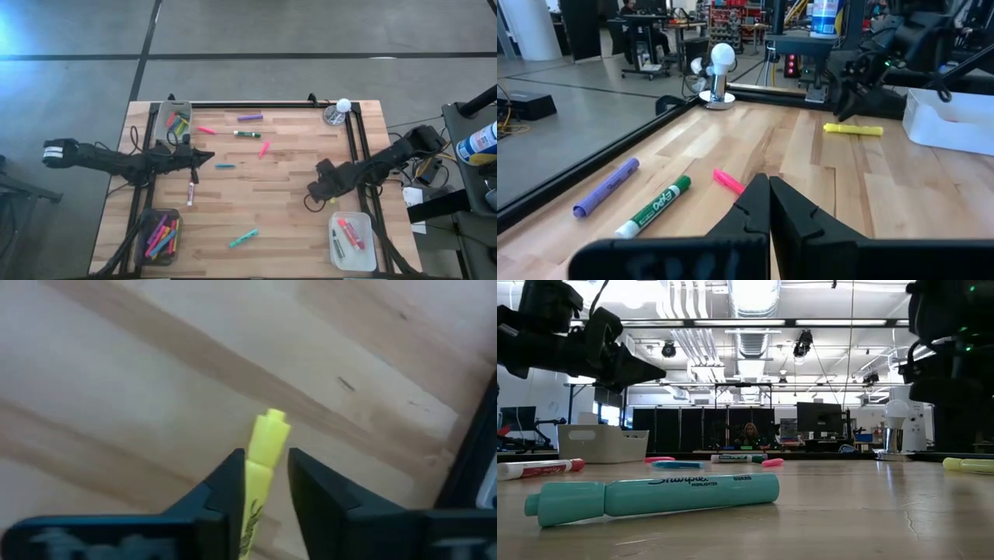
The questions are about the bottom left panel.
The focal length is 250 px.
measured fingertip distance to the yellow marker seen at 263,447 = 27 millimetres
